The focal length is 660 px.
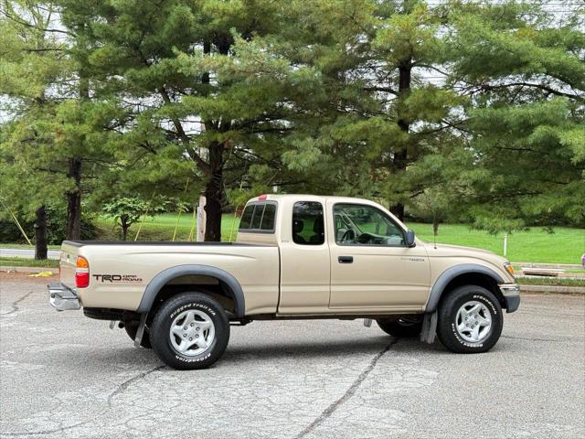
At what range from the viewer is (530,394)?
19.4 ft

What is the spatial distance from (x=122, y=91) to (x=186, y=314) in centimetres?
1219

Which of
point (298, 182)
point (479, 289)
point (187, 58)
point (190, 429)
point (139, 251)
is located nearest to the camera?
point (190, 429)

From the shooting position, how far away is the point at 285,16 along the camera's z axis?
1678 centimetres

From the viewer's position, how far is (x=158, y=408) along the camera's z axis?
5.41 metres

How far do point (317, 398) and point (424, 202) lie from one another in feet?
38.2

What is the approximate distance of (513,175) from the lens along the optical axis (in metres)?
14.2

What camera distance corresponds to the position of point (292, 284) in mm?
7258

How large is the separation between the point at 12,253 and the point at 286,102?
66.7 feet

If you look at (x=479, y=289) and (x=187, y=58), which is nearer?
(x=479, y=289)

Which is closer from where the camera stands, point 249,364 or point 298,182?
point 249,364

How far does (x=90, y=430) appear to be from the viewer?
483 centimetres

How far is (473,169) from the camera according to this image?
47.1 feet

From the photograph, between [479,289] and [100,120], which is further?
[100,120]

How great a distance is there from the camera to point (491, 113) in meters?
13.8

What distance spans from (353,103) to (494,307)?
9.24m

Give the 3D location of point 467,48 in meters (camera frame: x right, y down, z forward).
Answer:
(3.60, -3.51, 13.56)

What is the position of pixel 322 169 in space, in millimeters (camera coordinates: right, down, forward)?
(685, -1149, 15211)

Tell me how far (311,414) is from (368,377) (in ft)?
4.76

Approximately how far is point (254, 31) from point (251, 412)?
13.1m

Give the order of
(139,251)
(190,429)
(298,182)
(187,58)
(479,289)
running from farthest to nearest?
(298,182) → (187,58) → (479,289) → (139,251) → (190,429)

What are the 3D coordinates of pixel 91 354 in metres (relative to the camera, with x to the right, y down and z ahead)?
(-2.32, 1.56, 7.63)

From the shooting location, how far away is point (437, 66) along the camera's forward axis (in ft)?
55.8
